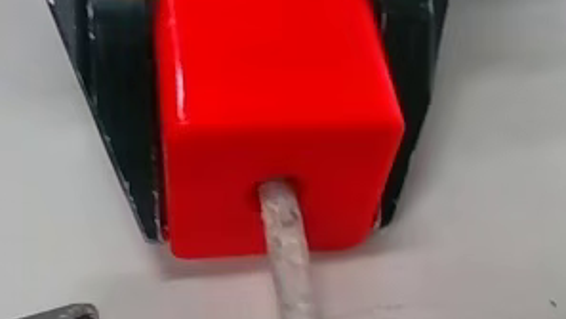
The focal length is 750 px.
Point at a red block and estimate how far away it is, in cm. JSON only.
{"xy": [275, 102], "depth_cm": 9.2}
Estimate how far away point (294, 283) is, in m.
0.09
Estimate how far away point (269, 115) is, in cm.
9.1
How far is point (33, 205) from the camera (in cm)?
11.2
